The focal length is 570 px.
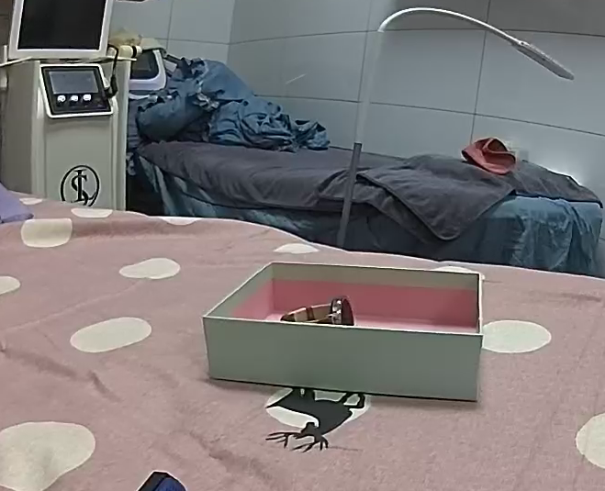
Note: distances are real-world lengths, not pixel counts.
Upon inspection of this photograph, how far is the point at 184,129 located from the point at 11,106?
760 mm

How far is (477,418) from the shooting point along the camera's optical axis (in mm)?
326

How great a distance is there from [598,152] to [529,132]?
0.244 meters

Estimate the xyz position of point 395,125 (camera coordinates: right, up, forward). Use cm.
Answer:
(33.4, 45.2, 205.6)

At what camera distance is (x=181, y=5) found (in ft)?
9.283

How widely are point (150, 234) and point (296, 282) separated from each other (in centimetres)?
30.9

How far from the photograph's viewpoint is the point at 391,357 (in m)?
0.362

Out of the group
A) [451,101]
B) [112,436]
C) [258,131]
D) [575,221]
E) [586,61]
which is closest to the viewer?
[112,436]

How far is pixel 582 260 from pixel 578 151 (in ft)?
1.456

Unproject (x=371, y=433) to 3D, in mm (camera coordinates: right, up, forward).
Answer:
(39, -111, 320)

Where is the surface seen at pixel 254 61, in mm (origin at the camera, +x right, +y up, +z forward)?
(-274, 958, 2832)

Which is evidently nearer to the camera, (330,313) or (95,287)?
(330,313)

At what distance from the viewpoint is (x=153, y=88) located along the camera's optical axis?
239.2 centimetres

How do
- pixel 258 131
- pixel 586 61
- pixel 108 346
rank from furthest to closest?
pixel 258 131
pixel 586 61
pixel 108 346

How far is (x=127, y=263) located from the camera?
65.0 cm

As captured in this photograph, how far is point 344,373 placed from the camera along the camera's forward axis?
0.375m

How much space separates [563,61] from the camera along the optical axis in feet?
4.870

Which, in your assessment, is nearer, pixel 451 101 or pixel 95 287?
pixel 95 287

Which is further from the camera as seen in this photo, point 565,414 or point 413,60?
point 413,60

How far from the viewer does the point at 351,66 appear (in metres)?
2.235

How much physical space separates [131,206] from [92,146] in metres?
0.520

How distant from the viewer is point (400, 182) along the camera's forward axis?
112.0 cm

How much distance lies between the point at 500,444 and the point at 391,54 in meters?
1.957
